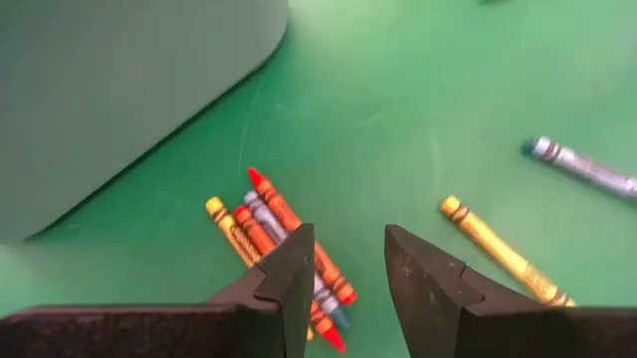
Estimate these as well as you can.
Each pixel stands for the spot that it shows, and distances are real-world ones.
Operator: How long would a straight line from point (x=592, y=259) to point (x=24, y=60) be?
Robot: About 25.2 centimeters
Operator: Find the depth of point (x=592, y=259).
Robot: About 16.3 centimeters
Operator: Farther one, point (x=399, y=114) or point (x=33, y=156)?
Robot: Point (x=399, y=114)
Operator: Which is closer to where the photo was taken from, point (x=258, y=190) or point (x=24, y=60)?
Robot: Point (x=24, y=60)
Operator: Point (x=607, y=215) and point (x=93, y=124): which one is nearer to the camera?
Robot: Point (x=93, y=124)
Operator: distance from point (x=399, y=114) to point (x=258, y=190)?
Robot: About 9.3 centimeters
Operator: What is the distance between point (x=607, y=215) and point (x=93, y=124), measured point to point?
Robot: About 25.7 centimeters
